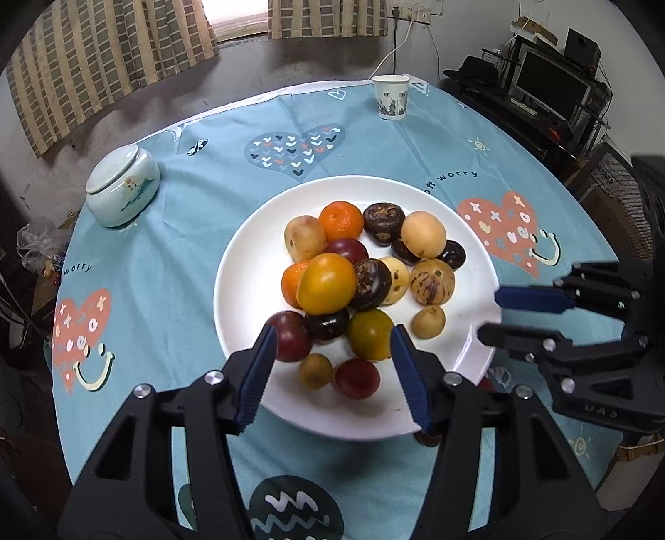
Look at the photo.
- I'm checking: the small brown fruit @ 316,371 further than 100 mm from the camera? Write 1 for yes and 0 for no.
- 1
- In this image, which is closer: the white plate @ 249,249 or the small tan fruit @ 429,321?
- the small tan fruit
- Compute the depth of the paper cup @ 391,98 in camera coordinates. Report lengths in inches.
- ~15.0 in
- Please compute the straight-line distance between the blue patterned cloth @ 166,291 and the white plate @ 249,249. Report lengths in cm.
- ~10.7 cm
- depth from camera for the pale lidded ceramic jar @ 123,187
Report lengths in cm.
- ~25.0 cm
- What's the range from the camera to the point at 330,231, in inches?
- ~9.2 in
